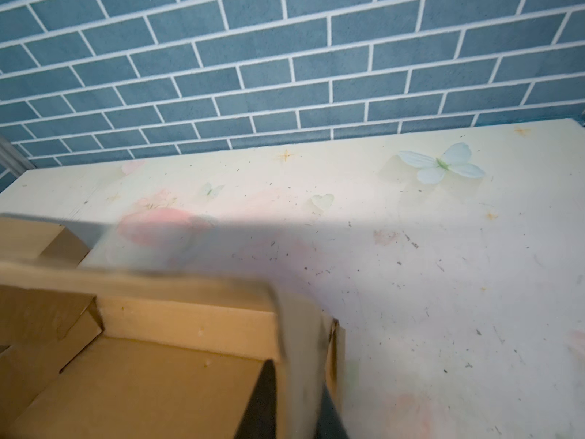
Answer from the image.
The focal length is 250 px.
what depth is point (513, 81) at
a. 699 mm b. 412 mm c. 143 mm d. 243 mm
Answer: b
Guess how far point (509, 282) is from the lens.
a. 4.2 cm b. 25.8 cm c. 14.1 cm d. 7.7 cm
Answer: b
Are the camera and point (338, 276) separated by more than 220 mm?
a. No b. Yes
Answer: b
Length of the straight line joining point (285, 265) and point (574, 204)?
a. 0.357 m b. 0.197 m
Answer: a
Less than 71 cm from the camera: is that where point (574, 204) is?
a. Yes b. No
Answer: a
